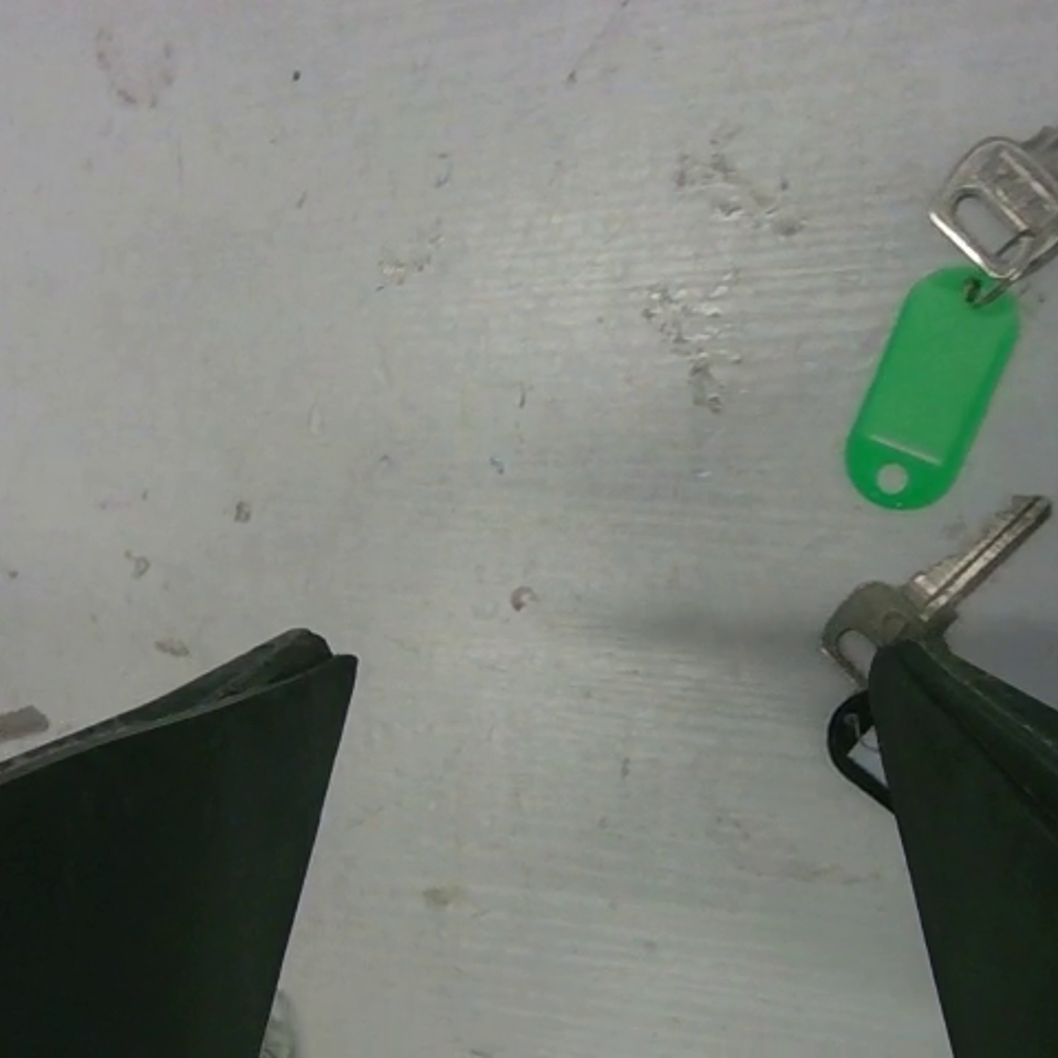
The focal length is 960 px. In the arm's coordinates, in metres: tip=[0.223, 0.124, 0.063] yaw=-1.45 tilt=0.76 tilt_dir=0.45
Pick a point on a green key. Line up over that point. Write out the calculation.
Green key: at (951, 340)
Where the gripper would land: (695, 567)
Offset right in the image ≈ 0.050 m
Offset up in the image ≈ 0.048 m
Image right, in the arm's axes = (cos(yaw), sin(yaw)) = (cos(-1.45), sin(-1.45)) = (0.121, -0.993)
Image up, in the arm's axes = (-sin(yaw), cos(yaw)) = (0.993, 0.121)
Move = offset right * image right + offset up * image up = 0.050 * (0.121, -0.993) + 0.048 * (0.993, 0.121) = (0.054, -0.044) m
New position = tip + move = (0.223, 0.124) + (0.054, -0.044) = (0.277, 0.080) m
Length of the move = sqrt(0.054^2 + (-0.044)^2) = 0.070 m
Lined up before the move (within 0.02 m)? 0.070 >= 0.02, so no
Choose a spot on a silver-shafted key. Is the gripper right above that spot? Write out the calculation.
Silver-shafted key: at (1023, 177)
Where the gripper would land: (695, 567)
Offset right in the image ≈ 0.062 m
Offset up in the image ≈ 0.078 m
Image right, in the arm's axes = (cos(yaw), sin(yaw)) = (cos(-1.45), sin(-1.45)) = (0.121, -0.993)
Image up, in the arm's axes = (-sin(yaw), cos(yaw)) = (0.993, 0.121)
Move = offset right * image right + offset up * image up = 0.062 * (0.121, -0.993) + 0.078 * (0.993, 0.121) = (0.085, -0.052) m
New position = tip + move = (0.223, 0.124) + (0.085, -0.052) = (0.308, 0.072) m
Length of the move = sqrt(0.085^2 + (-0.052)^2) = 0.100 m
Lined up (within 0.02 m)? 0.100 >= 0.02, so no
